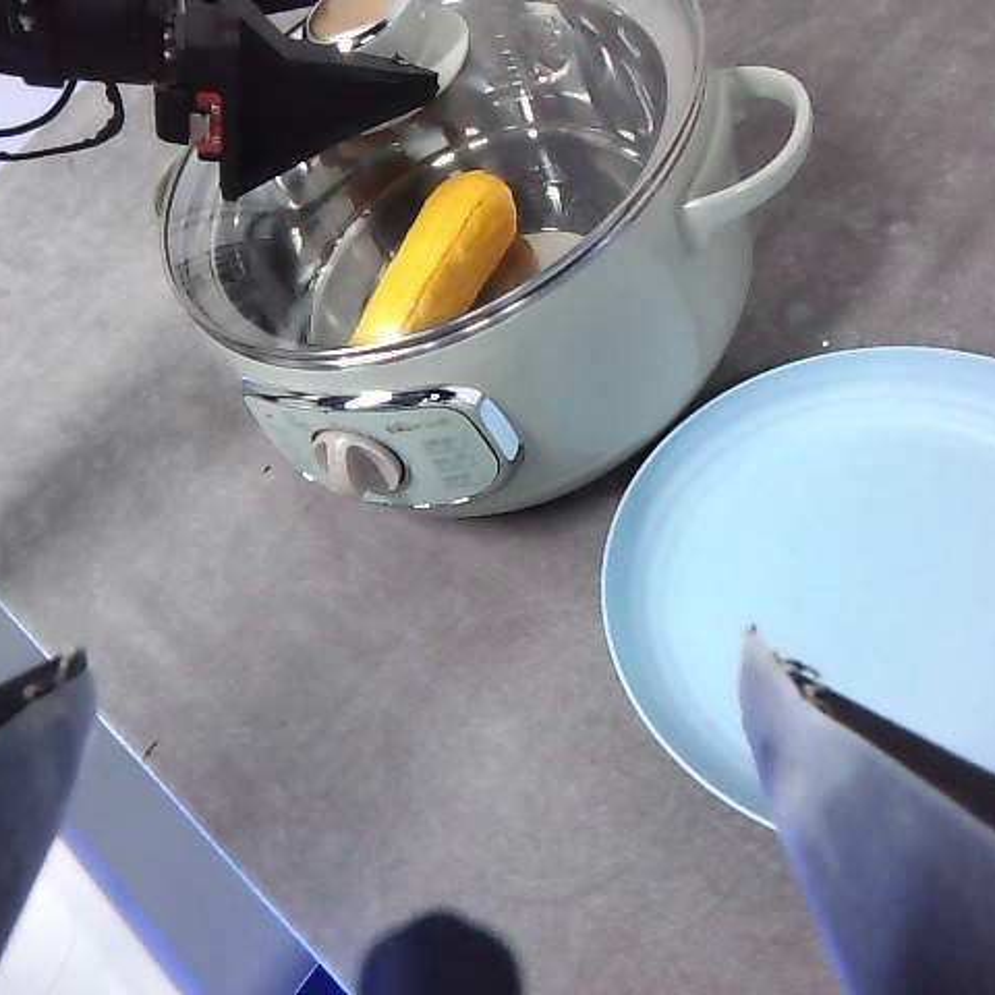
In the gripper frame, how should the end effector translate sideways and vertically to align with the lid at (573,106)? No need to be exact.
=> Right: 7 cm, up: 8 cm
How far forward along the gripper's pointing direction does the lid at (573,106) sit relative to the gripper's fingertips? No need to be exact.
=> 36 cm
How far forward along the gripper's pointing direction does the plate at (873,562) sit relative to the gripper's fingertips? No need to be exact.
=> 21 cm
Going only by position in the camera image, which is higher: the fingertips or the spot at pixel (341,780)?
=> The fingertips
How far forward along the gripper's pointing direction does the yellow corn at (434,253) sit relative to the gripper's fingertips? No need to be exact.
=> 32 cm
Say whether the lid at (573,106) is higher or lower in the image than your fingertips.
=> Higher
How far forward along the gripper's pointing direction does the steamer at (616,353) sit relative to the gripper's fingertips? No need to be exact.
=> 23 cm
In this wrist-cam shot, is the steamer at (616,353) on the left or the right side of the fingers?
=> Right
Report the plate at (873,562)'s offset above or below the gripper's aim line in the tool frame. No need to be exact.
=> Down: 8 cm
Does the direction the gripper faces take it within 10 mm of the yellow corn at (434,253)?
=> No
